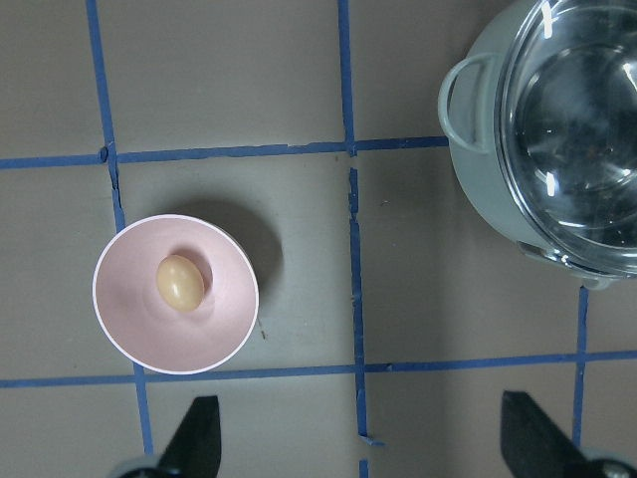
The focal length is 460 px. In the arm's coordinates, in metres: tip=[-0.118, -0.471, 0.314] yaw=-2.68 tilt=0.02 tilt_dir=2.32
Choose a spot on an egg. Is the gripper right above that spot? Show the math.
Egg: at (180, 284)
Going straight down, the gripper lands at: (333, 255)
Error right in the picture ≈ -0.149 m
Error up in the picture ≈ -0.020 m
Picture right, in the arm's axes = (cos(yaw), sin(yaw)) = (cos(-2.68), sin(-2.68)) = (-0.895, -0.445)
Picture up, in the arm's axes = (-sin(yaw), cos(yaw)) = (0.445, -0.895)
Move = error right × picture right + error up × picture up = -0.149 × (-0.895, -0.445) + (-0.020) × (0.445, -0.895) = (0.124, 0.084) m
Goal = tip + move = (-0.118, -0.471) + (0.124, 0.084) = (0.006, -0.387) m
Distance to move = √(0.124² + 0.084²) = 0.150 m
Lined up (within 0.02 m)? 0.150 ≥ 0.02, so no
